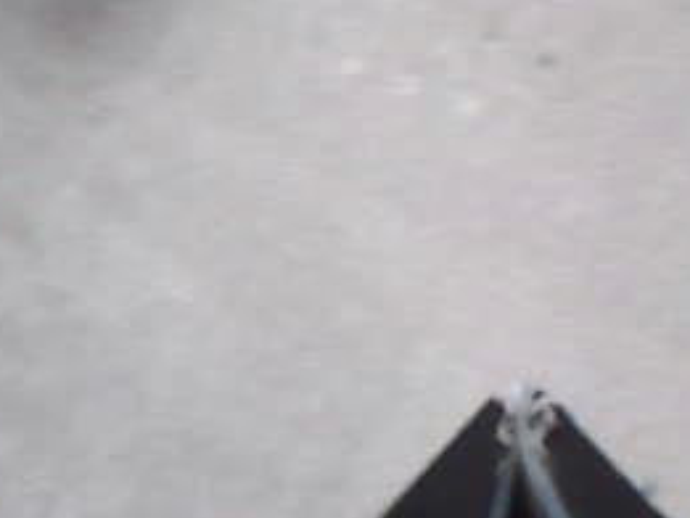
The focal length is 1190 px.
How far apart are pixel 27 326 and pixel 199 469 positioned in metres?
0.086

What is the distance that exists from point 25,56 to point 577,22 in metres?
0.219

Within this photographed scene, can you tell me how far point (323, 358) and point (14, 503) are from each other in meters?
0.120

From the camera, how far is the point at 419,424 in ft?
1.424

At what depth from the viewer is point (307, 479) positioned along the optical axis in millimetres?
438

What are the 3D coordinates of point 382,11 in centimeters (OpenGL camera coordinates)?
(1.4, 9.8, -47.0)

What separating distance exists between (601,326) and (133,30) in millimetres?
219

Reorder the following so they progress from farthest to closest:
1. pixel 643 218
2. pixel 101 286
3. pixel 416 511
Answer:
pixel 101 286 > pixel 643 218 > pixel 416 511

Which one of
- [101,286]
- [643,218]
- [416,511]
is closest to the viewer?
[416,511]

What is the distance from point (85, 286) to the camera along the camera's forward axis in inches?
18.50

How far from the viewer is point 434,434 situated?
43.2 cm

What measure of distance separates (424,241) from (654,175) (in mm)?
90

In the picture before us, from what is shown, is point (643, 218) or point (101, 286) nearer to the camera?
point (643, 218)

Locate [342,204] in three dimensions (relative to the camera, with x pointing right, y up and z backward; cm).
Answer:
(-0.1, 2.1, -45.7)

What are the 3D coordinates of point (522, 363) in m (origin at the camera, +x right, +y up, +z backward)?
(0.064, -0.038, -0.430)

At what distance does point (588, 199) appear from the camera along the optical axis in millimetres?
438

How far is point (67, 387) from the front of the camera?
0.463 meters

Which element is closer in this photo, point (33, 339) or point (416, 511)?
point (416, 511)

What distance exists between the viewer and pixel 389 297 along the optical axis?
1.463ft

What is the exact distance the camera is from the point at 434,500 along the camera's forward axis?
10.3 centimetres

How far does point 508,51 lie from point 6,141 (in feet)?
0.650

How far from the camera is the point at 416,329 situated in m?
0.441

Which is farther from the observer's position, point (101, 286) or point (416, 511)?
point (101, 286)
